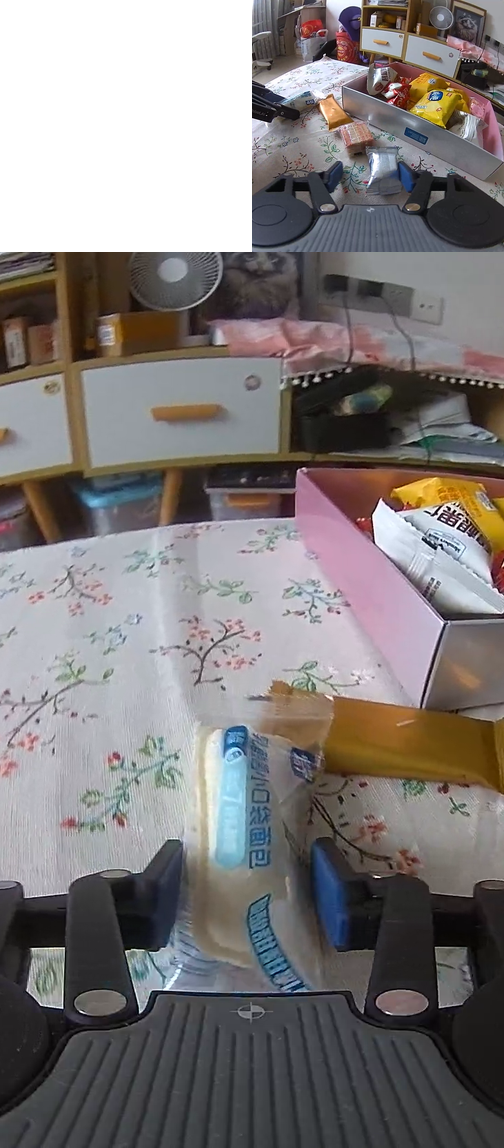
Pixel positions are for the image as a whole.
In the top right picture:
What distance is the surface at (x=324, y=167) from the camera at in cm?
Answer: Approx. 15.6 cm
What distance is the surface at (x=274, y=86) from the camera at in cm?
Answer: Approx. 30.2 cm
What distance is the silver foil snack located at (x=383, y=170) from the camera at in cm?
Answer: Approx. 12.9 cm
